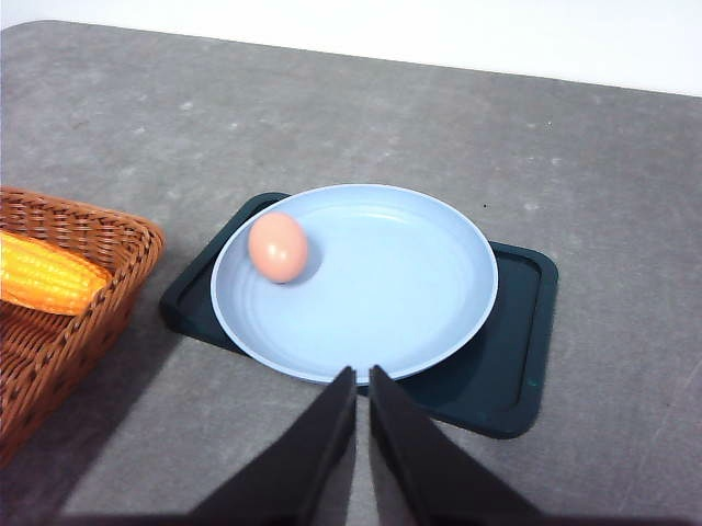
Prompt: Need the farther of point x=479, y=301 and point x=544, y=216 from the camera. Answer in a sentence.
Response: Of the two, point x=479, y=301 and point x=544, y=216, the farther is point x=544, y=216.

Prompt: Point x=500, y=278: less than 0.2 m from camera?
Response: No.

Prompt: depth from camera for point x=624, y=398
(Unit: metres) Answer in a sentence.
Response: The camera sees point x=624, y=398 at a depth of 0.310 m.

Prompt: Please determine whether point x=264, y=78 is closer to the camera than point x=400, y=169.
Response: No.

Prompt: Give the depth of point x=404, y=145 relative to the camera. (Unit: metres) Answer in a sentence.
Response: The camera sees point x=404, y=145 at a depth of 0.533 m.

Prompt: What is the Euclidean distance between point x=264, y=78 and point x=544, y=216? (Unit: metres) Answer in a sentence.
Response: A straight line from point x=264, y=78 to point x=544, y=216 would be 0.414 m long.

